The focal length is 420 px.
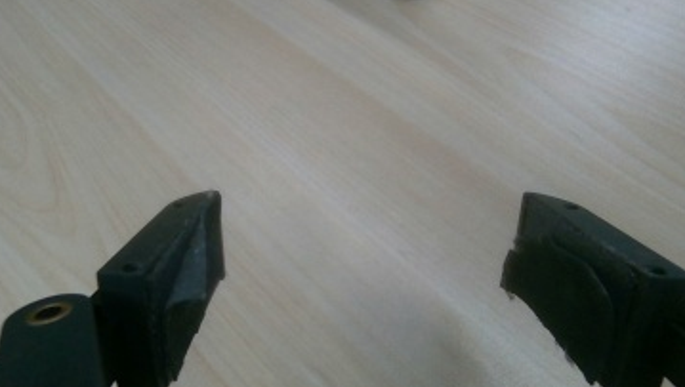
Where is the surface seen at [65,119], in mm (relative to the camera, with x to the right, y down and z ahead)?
(-125, -34, 182)

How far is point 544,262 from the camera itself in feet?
0.285

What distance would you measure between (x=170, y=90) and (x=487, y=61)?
14.8cm

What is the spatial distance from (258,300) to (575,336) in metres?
0.096

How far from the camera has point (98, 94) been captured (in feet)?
0.619

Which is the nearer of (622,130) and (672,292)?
(672,292)

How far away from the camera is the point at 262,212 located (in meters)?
0.158

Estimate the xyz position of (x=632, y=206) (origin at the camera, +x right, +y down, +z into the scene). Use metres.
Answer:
(0.108, 0.005, 0.157)

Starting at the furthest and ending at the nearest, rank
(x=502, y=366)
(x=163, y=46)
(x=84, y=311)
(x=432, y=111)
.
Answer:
(x=163, y=46)
(x=432, y=111)
(x=502, y=366)
(x=84, y=311)

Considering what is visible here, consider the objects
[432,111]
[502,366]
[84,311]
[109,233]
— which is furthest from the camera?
[432,111]

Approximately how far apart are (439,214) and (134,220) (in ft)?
0.381

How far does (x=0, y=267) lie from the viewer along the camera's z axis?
0.148 m

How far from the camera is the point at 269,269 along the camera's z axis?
0.481 ft

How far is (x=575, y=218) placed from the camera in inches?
3.24

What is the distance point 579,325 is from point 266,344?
0.303 feet

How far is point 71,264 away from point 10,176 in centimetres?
5.5

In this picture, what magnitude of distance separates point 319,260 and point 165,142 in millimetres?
86

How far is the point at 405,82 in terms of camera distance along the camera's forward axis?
188mm

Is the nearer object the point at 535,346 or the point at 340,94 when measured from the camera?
the point at 535,346

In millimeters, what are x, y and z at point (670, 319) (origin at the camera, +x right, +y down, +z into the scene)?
(52, 20, 67)

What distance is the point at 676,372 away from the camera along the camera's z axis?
0.066 meters

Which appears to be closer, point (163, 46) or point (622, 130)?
point (622, 130)

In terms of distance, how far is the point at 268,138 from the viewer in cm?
17.5
